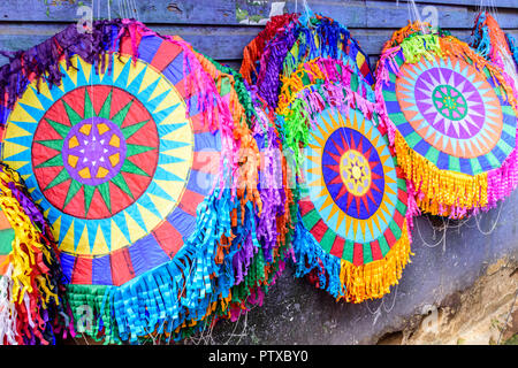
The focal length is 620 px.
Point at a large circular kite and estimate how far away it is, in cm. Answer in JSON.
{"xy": [336, 161], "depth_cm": 256.5}
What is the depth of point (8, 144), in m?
2.065
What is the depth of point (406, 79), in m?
2.976
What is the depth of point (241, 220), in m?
2.089
